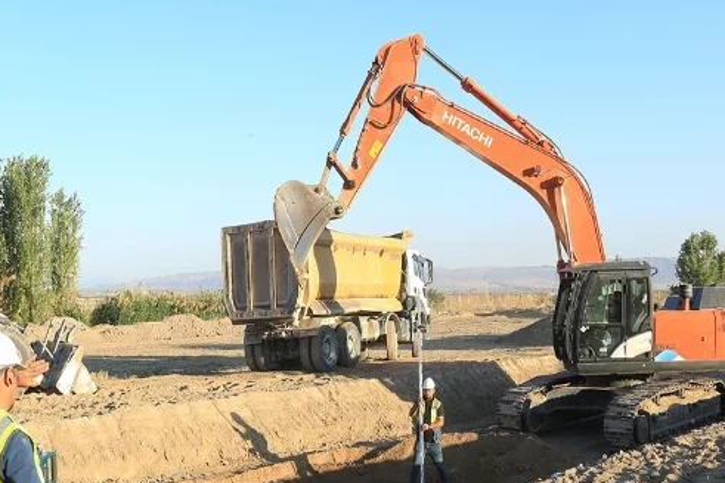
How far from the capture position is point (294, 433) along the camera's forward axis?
1275 centimetres

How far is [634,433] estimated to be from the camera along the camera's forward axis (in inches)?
441

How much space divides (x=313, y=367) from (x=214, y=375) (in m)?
1.88

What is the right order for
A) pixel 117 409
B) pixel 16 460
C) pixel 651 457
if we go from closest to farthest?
pixel 16 460, pixel 651 457, pixel 117 409

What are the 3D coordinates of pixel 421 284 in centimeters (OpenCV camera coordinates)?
(142, 104, 2062)

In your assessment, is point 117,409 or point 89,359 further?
point 89,359

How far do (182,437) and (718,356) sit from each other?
7.75 m

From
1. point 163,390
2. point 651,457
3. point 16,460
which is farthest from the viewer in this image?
point 163,390

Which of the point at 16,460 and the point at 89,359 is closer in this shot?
the point at 16,460

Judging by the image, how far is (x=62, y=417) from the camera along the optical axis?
425 inches

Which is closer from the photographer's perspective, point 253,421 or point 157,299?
point 253,421

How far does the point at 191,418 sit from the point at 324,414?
2518 mm

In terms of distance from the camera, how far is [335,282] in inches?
639

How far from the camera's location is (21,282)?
2740 centimetres

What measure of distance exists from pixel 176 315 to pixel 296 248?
1972 centimetres

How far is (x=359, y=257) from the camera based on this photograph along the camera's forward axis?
17.3 metres

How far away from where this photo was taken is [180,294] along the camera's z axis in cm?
3931

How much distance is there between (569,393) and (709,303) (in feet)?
8.24

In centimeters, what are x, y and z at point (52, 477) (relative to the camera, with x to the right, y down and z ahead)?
(-149, 113, 395)

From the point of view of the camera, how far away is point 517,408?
12.1 metres

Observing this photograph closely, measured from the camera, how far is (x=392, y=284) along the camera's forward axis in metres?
18.9

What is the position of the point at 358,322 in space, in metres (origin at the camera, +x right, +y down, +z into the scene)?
(-0.10, 1.67, 17.41)

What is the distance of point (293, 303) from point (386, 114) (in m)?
3.60
